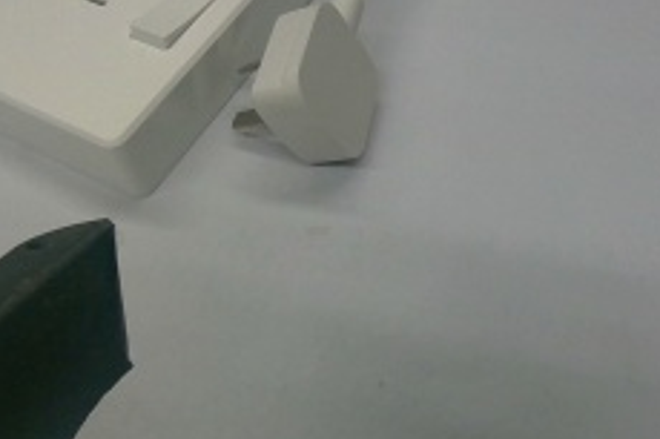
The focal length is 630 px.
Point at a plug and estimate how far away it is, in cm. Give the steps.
Location: (319, 81)
Edges: (292, 150), (346, 23)
Apparent span = √((346 - 292)² + (150 - 23)²) = 138 px
True span ≈ 3.9 cm
Depth = focal length × true span / apparent span = 630 × 3.9 / 138 = 17.8 cm
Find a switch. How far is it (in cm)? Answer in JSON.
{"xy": [159, 30], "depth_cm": 17.9}
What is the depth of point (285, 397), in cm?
15.0
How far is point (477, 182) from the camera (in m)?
0.18
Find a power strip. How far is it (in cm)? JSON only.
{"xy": [96, 47], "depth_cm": 18.0}
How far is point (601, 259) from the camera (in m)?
0.17
